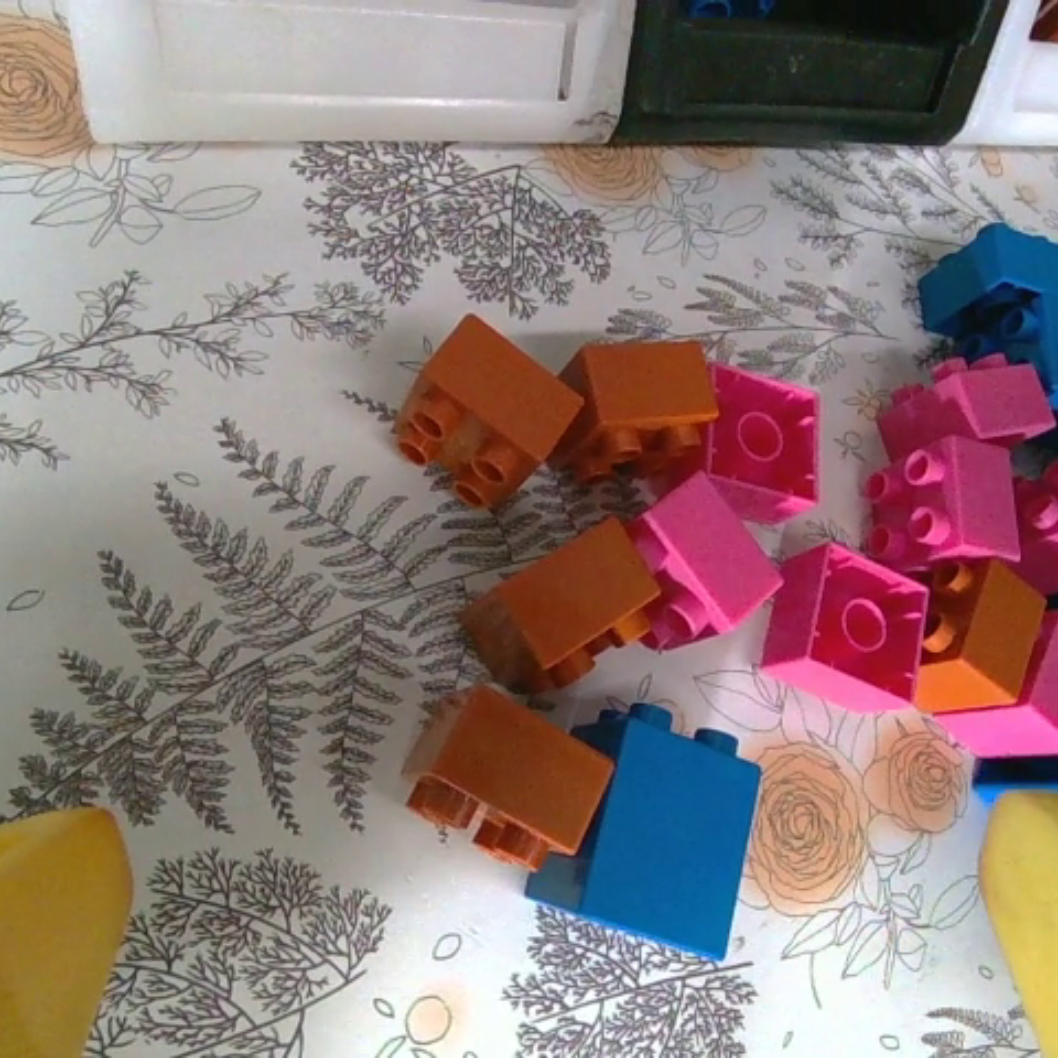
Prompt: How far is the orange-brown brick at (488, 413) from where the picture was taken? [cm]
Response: 17.8 cm

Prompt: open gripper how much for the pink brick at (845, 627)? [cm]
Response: 3.6 cm

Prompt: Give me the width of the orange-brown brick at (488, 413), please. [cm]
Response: 3.1 cm

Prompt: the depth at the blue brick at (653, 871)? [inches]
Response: 6.4 in

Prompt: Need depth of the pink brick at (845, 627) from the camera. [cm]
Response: 20.5 cm

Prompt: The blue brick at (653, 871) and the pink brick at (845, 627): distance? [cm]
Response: 7.9 cm

